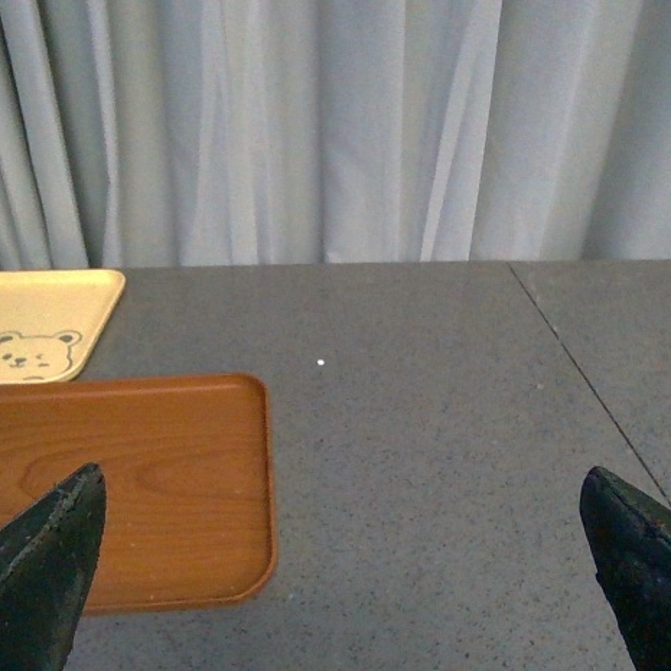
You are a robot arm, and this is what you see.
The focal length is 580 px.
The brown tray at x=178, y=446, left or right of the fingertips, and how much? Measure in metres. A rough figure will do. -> Left: 0.10m.
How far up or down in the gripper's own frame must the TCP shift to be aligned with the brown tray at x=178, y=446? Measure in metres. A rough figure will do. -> Down: 0.22m.
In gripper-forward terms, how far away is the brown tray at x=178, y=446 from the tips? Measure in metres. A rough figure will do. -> ~0.28m.
